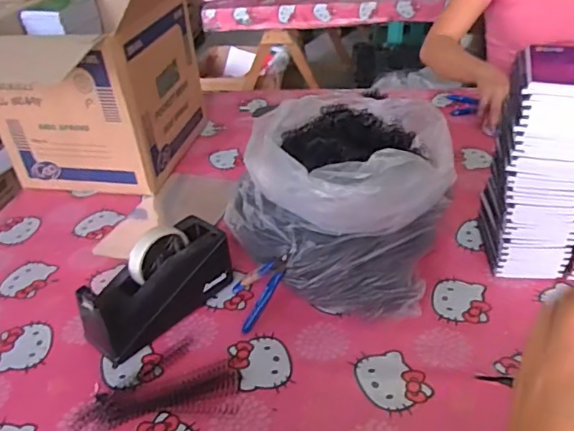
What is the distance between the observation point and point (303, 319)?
72.2 cm

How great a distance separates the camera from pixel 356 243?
0.698 m

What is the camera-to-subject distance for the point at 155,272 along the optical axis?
2.260 ft

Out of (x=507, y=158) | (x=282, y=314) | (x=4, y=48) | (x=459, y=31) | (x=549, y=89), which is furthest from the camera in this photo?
(x=459, y=31)

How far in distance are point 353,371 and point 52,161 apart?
0.729 meters

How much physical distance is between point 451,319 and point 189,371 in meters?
0.345

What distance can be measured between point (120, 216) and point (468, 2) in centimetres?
96.6

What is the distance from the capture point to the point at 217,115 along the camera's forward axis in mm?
1355

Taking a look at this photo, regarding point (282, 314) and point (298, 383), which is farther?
point (282, 314)

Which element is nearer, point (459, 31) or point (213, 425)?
point (213, 425)

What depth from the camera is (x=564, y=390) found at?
313 millimetres

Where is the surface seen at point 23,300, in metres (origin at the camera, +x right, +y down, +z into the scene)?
(-0.402, 0.129, 0.802)

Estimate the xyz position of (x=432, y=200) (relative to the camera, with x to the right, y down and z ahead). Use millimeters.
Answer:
(202, -21, 732)

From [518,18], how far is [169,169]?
94.3 centimetres

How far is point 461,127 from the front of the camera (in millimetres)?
1190

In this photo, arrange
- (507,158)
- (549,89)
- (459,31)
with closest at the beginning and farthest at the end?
(549,89), (507,158), (459,31)

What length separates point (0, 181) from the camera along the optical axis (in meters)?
2.426

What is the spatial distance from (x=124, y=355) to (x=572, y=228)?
59.9 cm

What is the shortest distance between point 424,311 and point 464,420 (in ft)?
0.531

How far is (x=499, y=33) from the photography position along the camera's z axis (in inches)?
53.29

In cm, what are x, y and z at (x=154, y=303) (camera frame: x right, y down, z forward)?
(-17.0, 11.3, 67.3)

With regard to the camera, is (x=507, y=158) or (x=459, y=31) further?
(x=459, y=31)

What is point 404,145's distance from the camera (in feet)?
2.630
